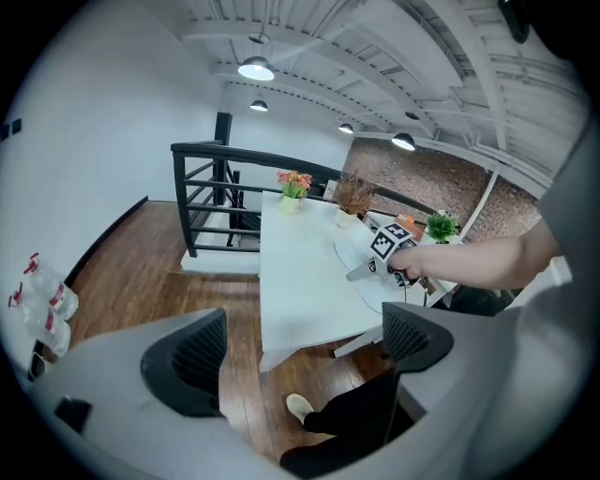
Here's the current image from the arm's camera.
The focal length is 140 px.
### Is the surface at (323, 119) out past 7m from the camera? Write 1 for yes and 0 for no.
0

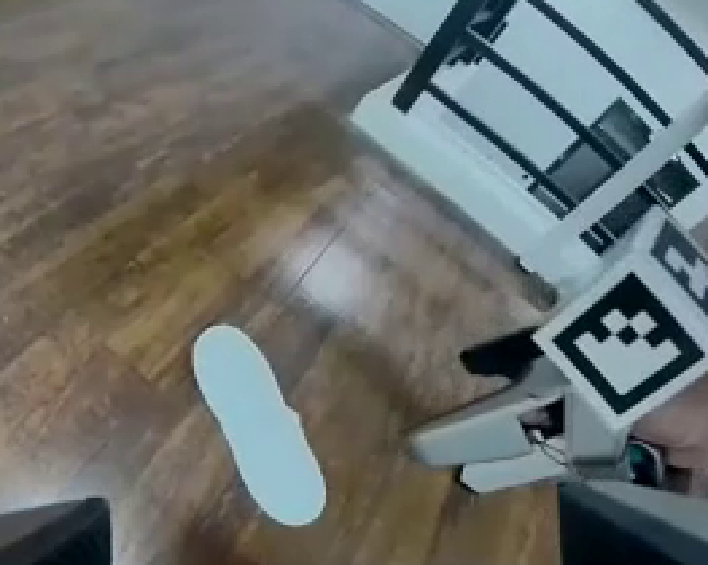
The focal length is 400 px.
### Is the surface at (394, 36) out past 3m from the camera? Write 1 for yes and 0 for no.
0

